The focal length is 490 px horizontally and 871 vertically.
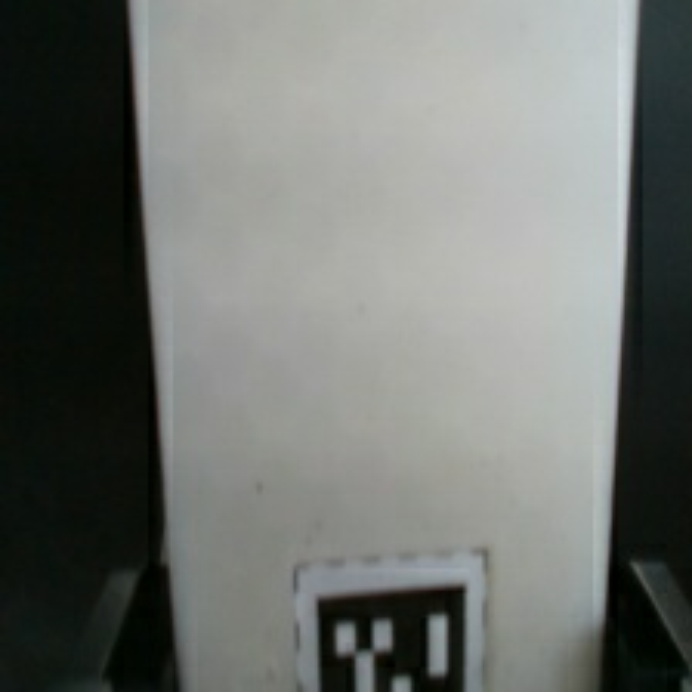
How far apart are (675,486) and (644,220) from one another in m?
0.102

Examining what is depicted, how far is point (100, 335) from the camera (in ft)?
0.707

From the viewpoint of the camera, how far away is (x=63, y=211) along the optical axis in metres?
0.205

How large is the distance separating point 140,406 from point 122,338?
0.019 m

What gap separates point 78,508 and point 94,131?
0.322 ft

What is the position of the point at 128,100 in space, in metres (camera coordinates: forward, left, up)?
(0.202, 0.092, 0.056)

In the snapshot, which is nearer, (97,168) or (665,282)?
(97,168)

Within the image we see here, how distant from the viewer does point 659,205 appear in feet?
0.846

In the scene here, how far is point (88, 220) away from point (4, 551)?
97 millimetres

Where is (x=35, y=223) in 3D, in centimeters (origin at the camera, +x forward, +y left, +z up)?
(20.4, 13.1, 2.7)

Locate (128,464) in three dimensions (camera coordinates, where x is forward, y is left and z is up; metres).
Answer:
(0.229, 0.104, -0.033)

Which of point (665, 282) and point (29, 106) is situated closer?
point (29, 106)

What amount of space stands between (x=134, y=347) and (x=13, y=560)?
0.267 feet

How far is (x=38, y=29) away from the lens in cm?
19.1

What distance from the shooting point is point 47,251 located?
206mm

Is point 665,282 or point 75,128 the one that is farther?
point 665,282

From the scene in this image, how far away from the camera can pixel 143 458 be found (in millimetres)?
229

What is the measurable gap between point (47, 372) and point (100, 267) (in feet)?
0.117

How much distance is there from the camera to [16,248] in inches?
8.01

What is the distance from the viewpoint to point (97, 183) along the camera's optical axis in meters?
0.205

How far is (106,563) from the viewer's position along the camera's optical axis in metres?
0.235
